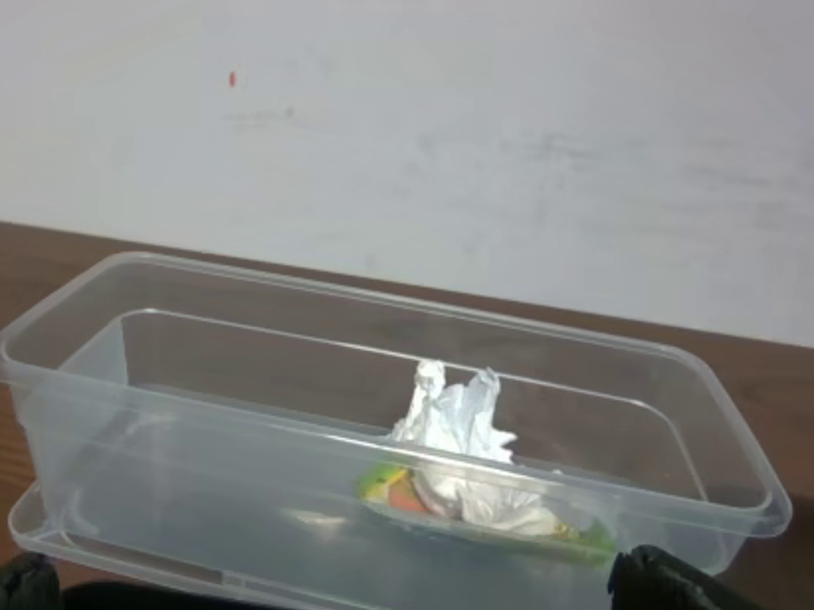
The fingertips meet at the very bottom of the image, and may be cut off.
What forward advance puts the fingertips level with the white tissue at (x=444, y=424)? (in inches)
I'd say 8.5 inches.

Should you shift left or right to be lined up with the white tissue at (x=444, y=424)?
For the white tissue at (x=444, y=424), it's right.

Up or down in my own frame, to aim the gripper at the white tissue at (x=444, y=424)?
The gripper should go down.

